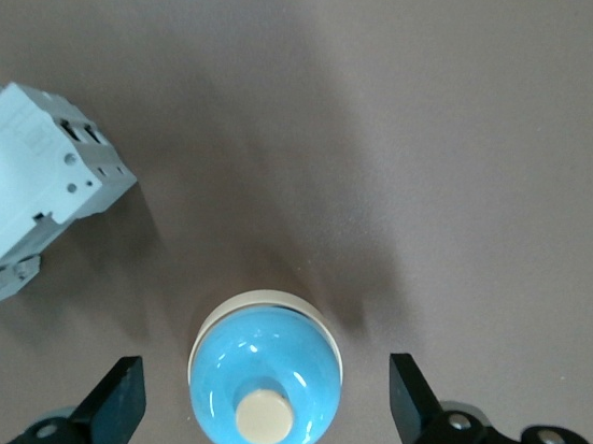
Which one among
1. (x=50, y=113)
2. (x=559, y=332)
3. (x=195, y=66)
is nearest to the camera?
(x=50, y=113)

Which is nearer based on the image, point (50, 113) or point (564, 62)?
point (50, 113)

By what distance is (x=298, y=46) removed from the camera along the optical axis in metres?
0.16

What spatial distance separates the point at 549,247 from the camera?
0.594ft

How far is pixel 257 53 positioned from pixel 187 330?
119mm

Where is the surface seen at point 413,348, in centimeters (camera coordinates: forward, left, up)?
(18.5, -5.2, -5.6)

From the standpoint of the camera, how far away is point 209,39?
162 millimetres

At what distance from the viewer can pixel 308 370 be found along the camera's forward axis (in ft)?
0.49

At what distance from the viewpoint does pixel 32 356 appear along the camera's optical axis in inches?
6.99

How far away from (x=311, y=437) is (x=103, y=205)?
11.7cm

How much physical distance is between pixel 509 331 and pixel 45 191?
19.3cm

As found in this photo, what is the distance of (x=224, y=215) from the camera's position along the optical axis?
0.568 ft

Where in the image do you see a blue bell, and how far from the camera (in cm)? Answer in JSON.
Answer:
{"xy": [264, 378], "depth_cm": 14.6}

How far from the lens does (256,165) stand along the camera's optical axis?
0.559ft

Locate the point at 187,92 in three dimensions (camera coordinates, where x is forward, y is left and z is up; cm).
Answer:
(16.5, 4.4, 5.2)

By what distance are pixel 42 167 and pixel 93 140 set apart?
24mm

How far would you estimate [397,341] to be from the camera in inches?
7.25

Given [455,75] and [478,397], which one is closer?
[455,75]
